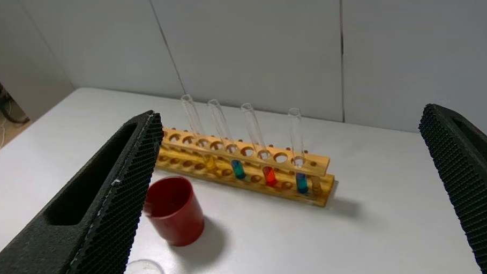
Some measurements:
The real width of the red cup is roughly 71 millimetres.
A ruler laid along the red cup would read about 111 millimetres.
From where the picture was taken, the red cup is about 515 millimetres away.
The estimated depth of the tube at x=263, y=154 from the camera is 571 millimetres.
